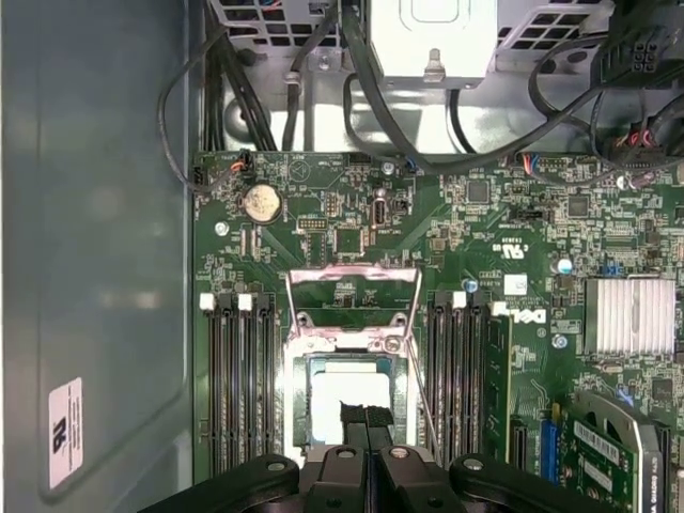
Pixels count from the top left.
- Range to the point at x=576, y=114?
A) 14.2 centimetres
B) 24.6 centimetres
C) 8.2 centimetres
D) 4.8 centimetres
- B)
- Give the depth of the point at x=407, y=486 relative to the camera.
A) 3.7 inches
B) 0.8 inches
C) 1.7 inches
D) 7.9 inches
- A)
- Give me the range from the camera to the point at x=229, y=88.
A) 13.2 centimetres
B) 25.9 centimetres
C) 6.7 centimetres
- B)
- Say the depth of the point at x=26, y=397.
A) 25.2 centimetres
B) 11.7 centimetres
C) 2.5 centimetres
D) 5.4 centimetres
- B)
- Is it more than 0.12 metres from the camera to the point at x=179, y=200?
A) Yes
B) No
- A)
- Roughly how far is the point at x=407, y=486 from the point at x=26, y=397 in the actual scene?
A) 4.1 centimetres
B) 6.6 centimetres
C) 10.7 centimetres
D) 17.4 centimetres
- C)
